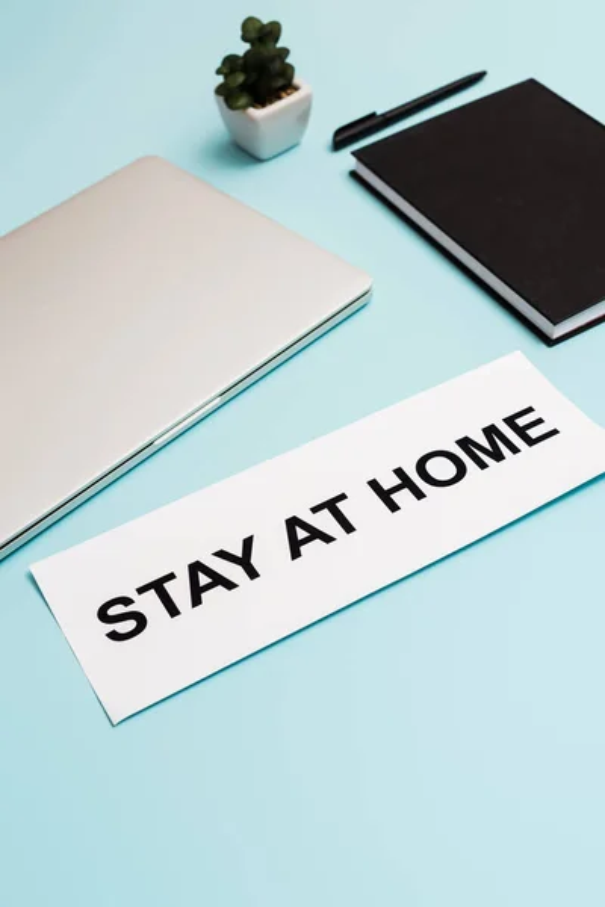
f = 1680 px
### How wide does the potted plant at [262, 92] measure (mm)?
Approximately 71 millimetres.

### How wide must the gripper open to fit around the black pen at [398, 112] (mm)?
Approximately 10 millimetres.

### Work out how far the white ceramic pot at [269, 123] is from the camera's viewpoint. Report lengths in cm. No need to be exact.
Approximately 129 centimetres.

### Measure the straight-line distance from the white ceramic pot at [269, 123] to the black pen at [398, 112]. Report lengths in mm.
Approximately 112 millimetres.

